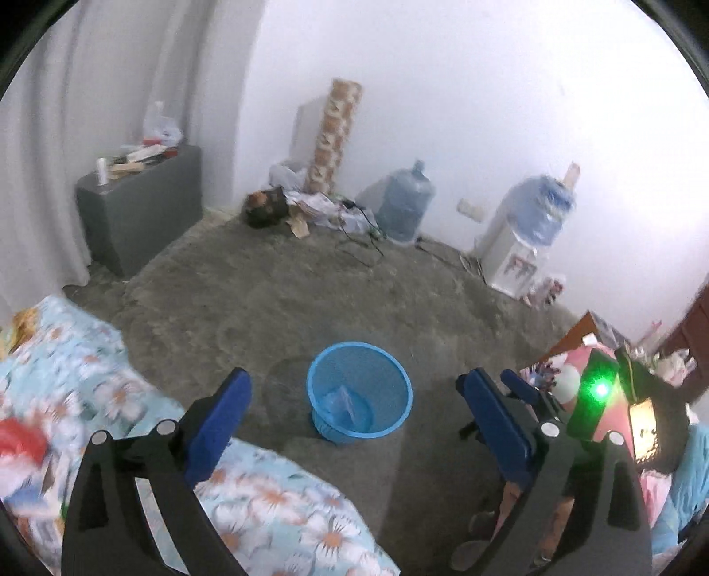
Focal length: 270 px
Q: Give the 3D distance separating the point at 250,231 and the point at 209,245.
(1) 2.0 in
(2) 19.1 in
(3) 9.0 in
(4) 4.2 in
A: (3)
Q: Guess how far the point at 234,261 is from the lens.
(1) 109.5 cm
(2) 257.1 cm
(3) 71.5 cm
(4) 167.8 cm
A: (1)
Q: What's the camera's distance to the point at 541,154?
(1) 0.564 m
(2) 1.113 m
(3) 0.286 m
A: (2)
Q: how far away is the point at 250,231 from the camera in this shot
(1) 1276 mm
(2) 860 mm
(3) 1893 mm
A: (1)
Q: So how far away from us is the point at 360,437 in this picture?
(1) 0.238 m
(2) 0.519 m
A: (2)
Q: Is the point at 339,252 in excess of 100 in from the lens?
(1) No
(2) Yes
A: (1)
